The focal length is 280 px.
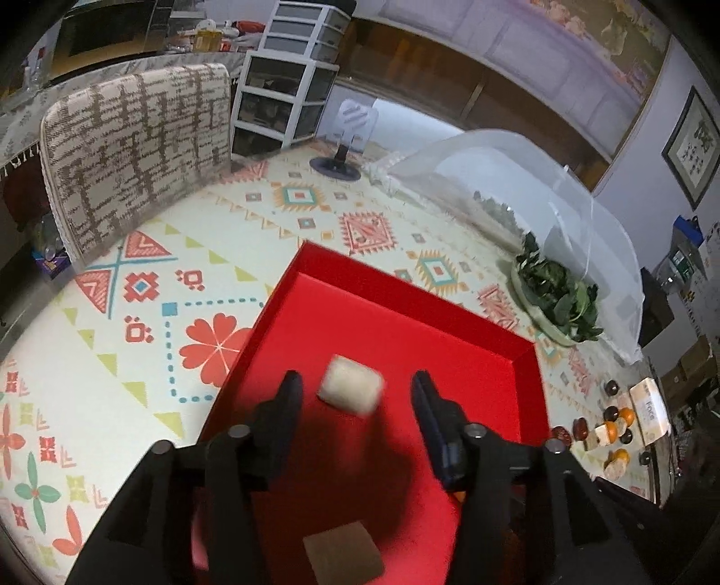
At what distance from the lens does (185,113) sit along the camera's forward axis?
13.02 inches

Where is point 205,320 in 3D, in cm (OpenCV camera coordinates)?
(-10.6, 1.1, 17.1)

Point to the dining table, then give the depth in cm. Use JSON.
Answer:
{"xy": [135, 324], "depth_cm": 14.6}

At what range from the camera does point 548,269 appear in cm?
32.6

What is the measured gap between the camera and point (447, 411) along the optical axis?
0.089 m

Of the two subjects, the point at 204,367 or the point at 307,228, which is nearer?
the point at 204,367

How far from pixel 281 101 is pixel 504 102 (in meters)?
1.123

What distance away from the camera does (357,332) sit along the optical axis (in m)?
0.209

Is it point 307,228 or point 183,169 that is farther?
point 183,169

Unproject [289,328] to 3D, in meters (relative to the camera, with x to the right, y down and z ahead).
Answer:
(-0.048, 0.016, 0.189)

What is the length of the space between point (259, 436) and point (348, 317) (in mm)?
146

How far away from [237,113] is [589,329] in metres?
1.637

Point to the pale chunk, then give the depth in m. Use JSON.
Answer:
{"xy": [352, 389], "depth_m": 0.150}

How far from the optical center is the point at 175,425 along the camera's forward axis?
0.122m

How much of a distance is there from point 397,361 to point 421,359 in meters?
0.023

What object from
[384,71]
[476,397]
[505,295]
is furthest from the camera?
[384,71]

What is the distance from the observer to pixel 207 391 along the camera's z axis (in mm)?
143

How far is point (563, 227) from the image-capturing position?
0.462 meters

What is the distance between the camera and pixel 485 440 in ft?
0.229
